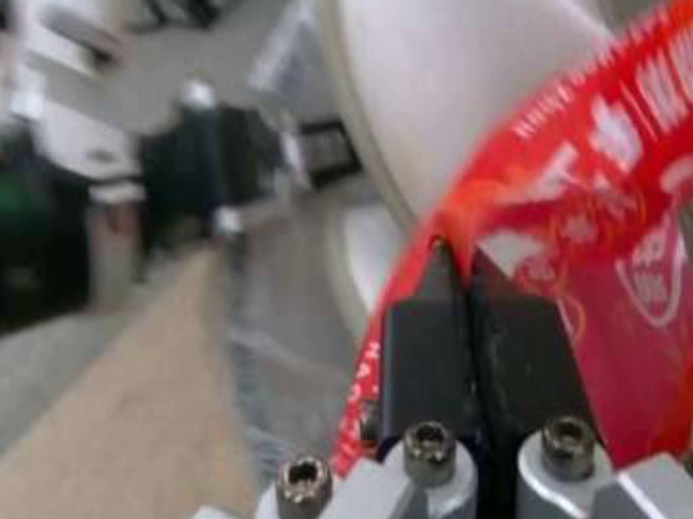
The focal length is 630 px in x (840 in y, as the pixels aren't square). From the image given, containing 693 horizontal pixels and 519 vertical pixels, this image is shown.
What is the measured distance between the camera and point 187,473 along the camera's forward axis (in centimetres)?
68.6

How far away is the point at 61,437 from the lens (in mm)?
818

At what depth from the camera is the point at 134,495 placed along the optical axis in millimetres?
702

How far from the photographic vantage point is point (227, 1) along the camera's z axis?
5.219ft

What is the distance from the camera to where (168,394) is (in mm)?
773

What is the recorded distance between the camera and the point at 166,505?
67.1 centimetres

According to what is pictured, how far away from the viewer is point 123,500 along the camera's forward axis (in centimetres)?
70.4

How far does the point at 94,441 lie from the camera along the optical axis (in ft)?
2.575
